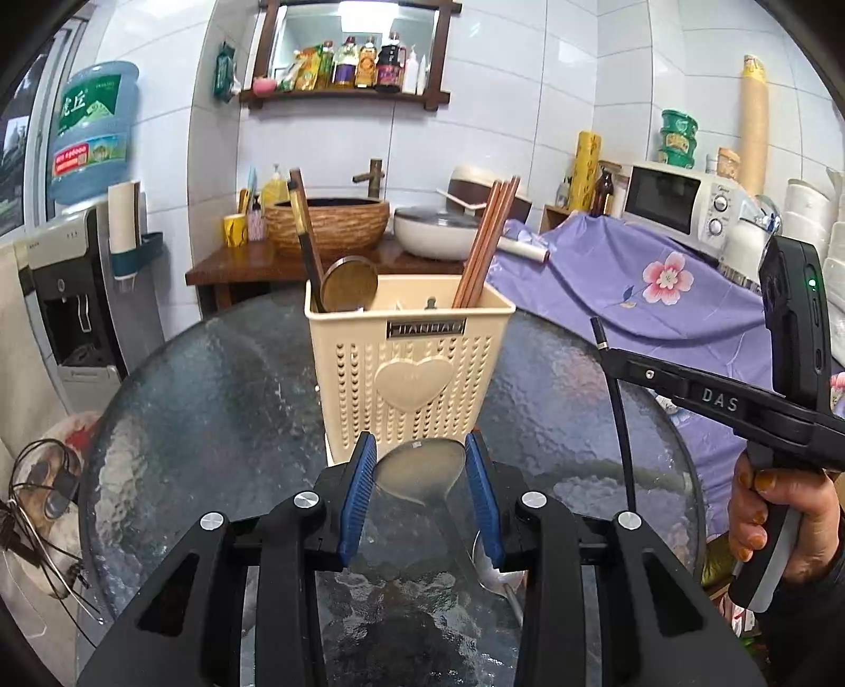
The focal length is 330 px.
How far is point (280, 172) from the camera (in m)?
1.00
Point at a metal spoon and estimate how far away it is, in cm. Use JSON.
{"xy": [418, 468], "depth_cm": 28.6}
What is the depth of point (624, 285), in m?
0.80
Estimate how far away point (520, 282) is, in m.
0.86
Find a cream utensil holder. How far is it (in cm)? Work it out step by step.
Position in the image: (410, 370)
Opposite edges: (316, 373), (498, 352)
Apparent size = √((498 - 316)² + (373 - 352)²) = 183 px
Actual size ≈ 13.0 cm
Depth = focal length × actual size / apparent size = 330 × 13.0 / 183 = 23.4 cm
